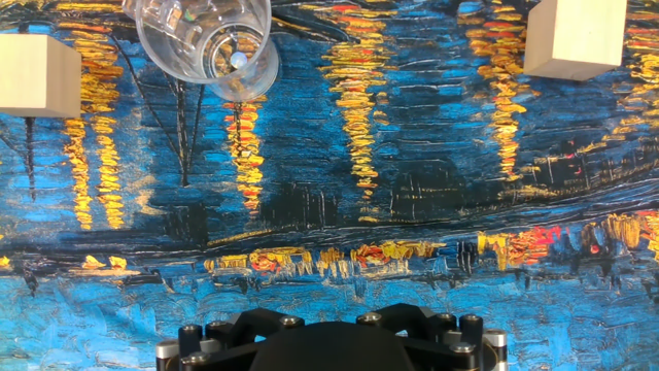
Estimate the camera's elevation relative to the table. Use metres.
0.44
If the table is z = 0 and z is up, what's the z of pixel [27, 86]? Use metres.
0.06
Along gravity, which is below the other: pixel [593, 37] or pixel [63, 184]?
pixel [63, 184]
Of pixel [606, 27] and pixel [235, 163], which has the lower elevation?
pixel [235, 163]
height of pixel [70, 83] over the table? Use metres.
0.02
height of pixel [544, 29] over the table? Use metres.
0.04
